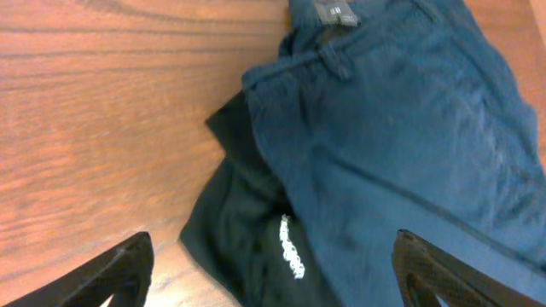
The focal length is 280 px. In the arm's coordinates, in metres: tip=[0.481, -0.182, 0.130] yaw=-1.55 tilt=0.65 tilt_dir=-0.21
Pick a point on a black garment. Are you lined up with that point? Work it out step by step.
Black garment: at (239, 230)
Spot straight below the gripper: (243, 228)
Offset right in the image ≈ -0.004 m
Offset up in the image ≈ -0.001 m
Image right, in the arm's axes = (cos(yaw), sin(yaw)) = (cos(-1.55), sin(-1.55)) = (0.021, -1.000)
Image up, in the arm's axes = (-sin(yaw), cos(yaw)) = (1.000, 0.021)
Move = offset right × image right + offset up × image up = -0.004 × (0.021, -1.000) + (-0.001) × (1.000, 0.021) = (-0.001, 0.004) m
New position = tip + move = (0.481, -0.182) + (-0.001, 0.004) = (0.480, -0.178) m
Length of the move = √((-0.001)² + 0.004²) = 0.004 m
Lined up (within 0.02 m)? 0.004 < 0.02, so yes
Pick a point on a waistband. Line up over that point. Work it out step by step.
Waistband: at (298, 63)
Spot straight below the gripper: (243, 228)
Offset right in the image ≈ 0.036 m
Offset up in the image ≈ 0.125 m
Image right, in the arm's axes = (cos(yaw), sin(yaw)) = (cos(-1.55), sin(-1.55)) = (0.021, -1.000)
Image up, in the arm's axes = (-sin(yaw), cos(yaw)) = (1.000, 0.021)
Move = offset right × image right + offset up × image up = 0.036 × (0.021, -1.000) + 0.125 × (1.000, 0.021) = (0.126, -0.033) m
New position = tip + move = (0.481, -0.182) + (0.126, -0.033) = (0.607, -0.215) m
Length of the move = √(0.126² + (-0.033)²) = 0.130 m
Lined up already (within 0.02 m)? 0.130 ≥ 0.02, so no
